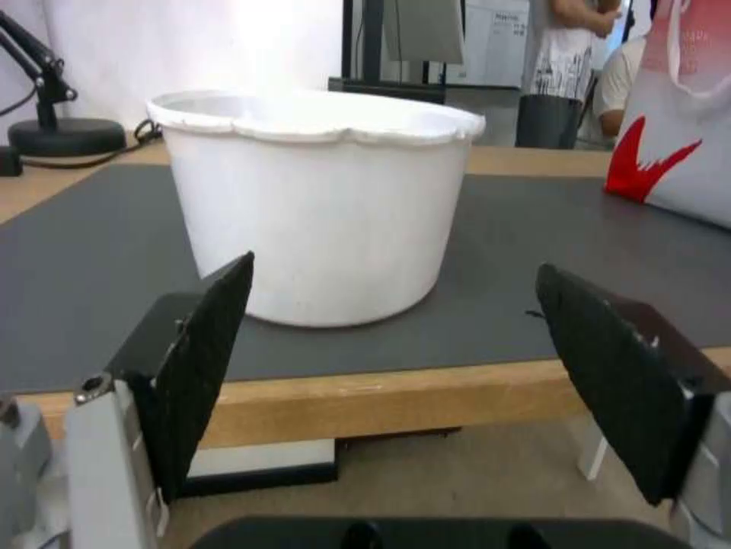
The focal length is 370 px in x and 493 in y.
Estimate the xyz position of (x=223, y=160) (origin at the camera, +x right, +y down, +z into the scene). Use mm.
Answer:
(-73, -44, 189)

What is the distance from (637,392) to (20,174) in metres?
0.612

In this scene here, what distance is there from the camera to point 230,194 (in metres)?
0.197

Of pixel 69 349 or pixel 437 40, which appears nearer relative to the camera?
pixel 69 349

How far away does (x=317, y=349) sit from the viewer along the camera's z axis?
0.219 metres

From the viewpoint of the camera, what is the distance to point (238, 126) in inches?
6.88

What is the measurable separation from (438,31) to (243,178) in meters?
1.867

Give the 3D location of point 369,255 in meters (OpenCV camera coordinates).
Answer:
(0.002, -0.008, 0.212)

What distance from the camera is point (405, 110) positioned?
355 mm

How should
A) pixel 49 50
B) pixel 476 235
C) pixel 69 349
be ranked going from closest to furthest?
pixel 69 349 < pixel 476 235 < pixel 49 50

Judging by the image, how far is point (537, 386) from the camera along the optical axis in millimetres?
215

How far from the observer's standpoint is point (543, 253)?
0.343 m

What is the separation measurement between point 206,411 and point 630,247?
41.0cm

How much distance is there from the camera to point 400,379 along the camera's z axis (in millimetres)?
207

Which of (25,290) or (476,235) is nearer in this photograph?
(25,290)

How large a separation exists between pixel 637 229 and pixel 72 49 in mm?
950

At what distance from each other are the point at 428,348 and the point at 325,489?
3.358ft

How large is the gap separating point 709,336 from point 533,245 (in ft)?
0.464

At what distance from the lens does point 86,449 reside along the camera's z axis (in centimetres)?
6.3

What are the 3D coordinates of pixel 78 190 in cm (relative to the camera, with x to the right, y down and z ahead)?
(-32.0, -7.0, 40.8)

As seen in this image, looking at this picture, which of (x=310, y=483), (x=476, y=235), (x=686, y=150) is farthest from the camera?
(x=310, y=483)

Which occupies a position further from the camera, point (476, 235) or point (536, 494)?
point (536, 494)

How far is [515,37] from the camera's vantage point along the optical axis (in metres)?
2.800
